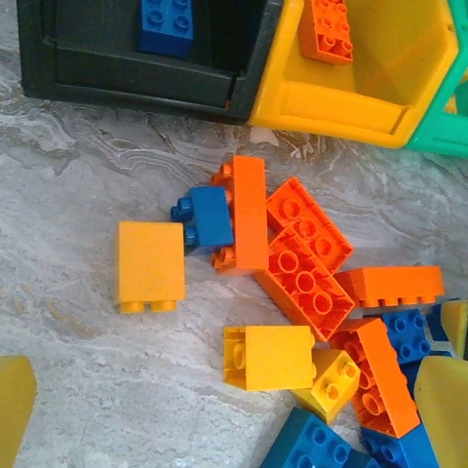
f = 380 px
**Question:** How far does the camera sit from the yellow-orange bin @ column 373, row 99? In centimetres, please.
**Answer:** 24.2 centimetres.

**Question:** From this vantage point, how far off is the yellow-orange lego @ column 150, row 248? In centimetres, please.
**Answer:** 18.5 centimetres.

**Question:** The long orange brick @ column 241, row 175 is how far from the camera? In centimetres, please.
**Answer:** 21.2 centimetres.

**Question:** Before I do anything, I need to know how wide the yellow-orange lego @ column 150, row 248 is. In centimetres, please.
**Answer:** 3.1 centimetres.

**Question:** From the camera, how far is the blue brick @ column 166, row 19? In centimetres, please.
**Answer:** 22.9 centimetres.

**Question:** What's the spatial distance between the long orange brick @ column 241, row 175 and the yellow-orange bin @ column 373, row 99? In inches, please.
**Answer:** 4.2 inches.

